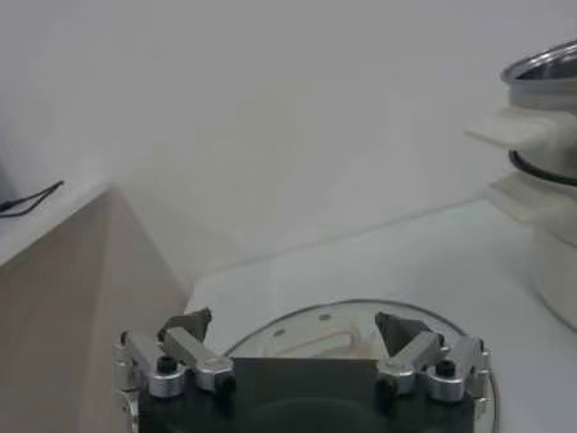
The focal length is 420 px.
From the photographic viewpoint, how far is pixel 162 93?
621mm

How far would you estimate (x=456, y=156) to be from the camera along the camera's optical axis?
0.643 metres

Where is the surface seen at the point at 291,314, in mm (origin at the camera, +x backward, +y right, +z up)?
(-516, 3, -119)

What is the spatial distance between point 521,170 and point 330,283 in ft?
0.938

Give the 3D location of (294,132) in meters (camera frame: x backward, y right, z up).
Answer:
(-0.637, 0.009, 0.126)

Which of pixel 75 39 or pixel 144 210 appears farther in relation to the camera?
pixel 144 210

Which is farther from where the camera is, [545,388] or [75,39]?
[75,39]

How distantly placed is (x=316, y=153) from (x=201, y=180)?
18.6 cm

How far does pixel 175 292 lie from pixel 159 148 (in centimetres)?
25.3

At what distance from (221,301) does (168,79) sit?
33.4 cm

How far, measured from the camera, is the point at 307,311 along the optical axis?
511mm

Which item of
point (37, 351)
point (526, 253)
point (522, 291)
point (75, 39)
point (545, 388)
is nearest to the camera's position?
point (545, 388)

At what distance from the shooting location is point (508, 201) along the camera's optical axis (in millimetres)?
348

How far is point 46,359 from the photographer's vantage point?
0.786 meters

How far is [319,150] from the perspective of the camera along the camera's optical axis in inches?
25.45

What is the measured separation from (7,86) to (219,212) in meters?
0.371

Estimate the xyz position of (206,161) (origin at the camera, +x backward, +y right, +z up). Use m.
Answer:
(-0.655, -0.129, 0.086)

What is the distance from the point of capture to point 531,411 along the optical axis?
0.318 metres

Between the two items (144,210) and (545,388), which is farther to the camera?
(144,210)

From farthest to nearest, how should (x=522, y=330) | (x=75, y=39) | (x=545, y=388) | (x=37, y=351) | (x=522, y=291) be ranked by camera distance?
(x=37, y=351)
(x=75, y=39)
(x=522, y=291)
(x=522, y=330)
(x=545, y=388)

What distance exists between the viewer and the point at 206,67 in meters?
0.608

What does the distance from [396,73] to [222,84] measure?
25.0cm

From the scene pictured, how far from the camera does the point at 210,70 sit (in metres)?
0.609
